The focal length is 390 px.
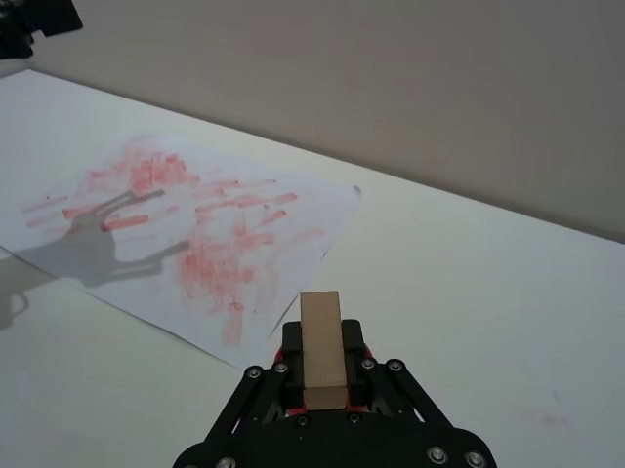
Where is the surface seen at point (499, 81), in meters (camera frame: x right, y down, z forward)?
(0.140, -0.115, 0.286)

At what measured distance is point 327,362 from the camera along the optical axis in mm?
151

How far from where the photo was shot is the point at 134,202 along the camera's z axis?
37.3 centimetres

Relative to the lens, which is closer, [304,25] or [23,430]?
[23,430]

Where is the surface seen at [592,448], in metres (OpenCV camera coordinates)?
(0.157, 0.121, 0.215)

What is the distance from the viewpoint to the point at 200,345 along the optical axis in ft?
0.88

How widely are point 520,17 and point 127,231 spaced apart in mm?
350

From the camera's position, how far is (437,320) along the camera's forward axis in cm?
27.3

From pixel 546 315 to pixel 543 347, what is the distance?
25 mm

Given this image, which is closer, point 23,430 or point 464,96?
point 23,430

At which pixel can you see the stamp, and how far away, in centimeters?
[320,345], 15.5 centimeters

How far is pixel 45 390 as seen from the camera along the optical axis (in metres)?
0.25

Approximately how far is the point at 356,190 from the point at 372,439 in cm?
28.3

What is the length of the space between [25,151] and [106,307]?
0.905ft

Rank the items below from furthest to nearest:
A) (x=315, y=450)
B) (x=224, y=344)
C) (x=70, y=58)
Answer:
(x=70, y=58)
(x=224, y=344)
(x=315, y=450)

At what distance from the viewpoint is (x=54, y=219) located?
0.36 meters

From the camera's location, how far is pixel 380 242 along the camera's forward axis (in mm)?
322

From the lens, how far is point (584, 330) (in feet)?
0.84
